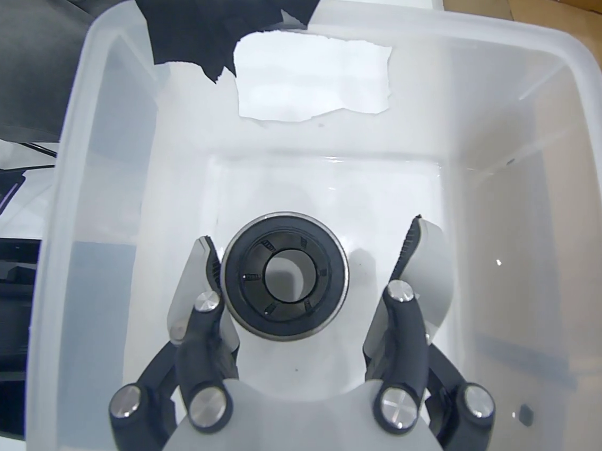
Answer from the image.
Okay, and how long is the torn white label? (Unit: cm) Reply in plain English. It's about 7.0 centimeters long.
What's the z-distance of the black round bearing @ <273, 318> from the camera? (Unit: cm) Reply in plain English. It's about 10.0 centimeters away.
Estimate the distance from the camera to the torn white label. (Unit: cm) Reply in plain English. It's about 11.6 centimeters away.
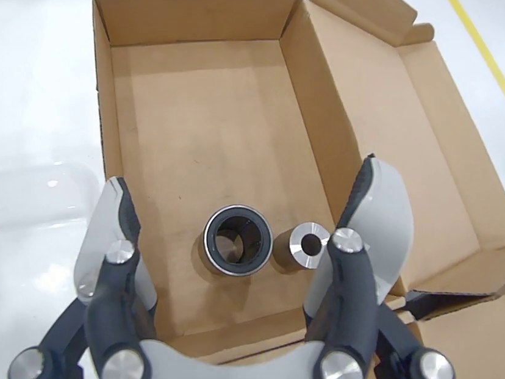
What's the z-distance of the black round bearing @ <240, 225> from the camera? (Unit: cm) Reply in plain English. It's about 23.8 centimeters away.
